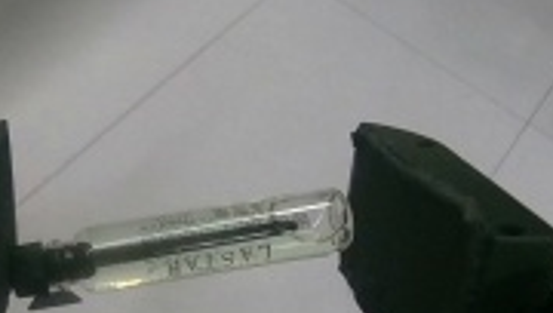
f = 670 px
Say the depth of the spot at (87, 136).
Roughly 7.2 in from the viewpoint.
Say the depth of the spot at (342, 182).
Roughly 8.0 in from the viewpoint.
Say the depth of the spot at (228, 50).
Roughly 8.6 in from the viewpoint.
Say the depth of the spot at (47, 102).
Roughly 7.4 in from the viewpoint.
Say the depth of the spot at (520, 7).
Roughly 10.9 in from the viewpoint.
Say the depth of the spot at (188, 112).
Roughly 7.9 in from the viewpoint.
